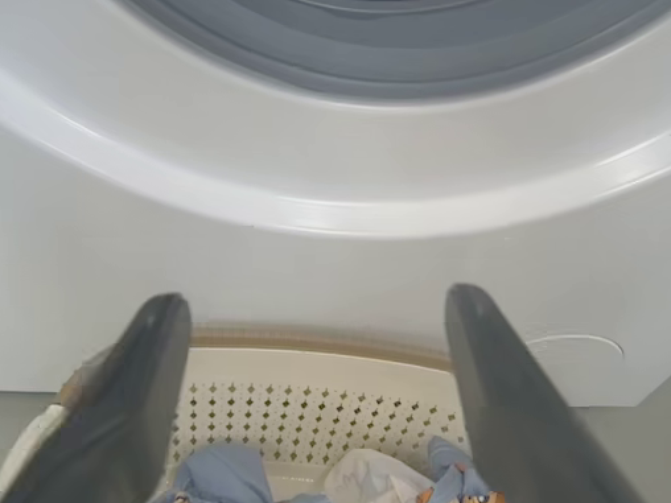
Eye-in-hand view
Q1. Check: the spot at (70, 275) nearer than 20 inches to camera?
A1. Yes

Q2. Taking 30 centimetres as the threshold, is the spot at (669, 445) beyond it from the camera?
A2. Yes

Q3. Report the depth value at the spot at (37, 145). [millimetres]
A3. 293 millimetres

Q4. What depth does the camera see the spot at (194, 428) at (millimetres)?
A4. 463 millimetres

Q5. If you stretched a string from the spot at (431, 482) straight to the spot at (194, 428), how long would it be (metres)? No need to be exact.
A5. 0.16 metres

